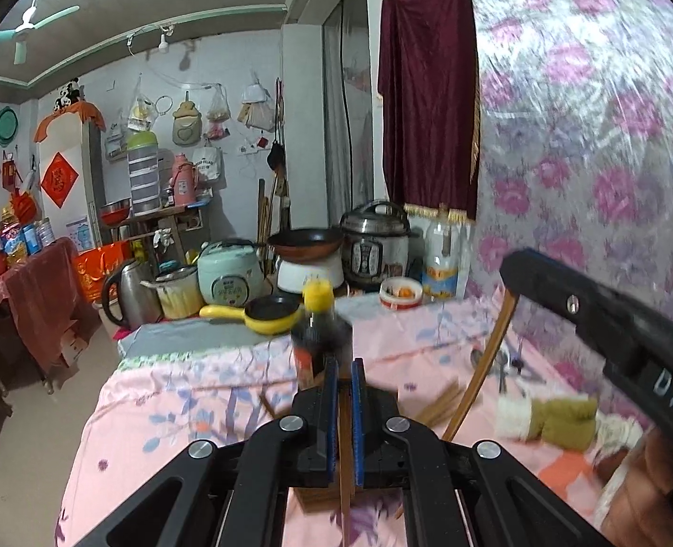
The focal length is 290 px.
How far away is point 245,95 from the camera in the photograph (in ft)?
6.489

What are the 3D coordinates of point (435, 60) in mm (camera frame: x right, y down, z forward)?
(313, -701, 724)

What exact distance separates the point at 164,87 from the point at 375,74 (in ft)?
5.981

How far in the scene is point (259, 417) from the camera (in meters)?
0.455

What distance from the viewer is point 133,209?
1.714 metres

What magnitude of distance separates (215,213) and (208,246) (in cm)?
155.9

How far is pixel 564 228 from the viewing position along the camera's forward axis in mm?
462

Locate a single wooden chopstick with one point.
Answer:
[345,488]

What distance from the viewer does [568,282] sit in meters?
0.084

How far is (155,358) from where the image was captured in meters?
0.604

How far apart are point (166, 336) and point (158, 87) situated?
7.381 ft

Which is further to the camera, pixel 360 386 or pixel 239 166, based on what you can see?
pixel 239 166

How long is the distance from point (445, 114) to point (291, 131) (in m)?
1.634

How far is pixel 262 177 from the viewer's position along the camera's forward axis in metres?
2.294

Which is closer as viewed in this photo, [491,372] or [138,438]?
[138,438]

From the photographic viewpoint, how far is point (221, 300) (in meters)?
0.834

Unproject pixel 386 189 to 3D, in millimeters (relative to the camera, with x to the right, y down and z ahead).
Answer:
(201, -343, 1140)

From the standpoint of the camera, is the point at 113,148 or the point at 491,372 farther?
the point at 113,148
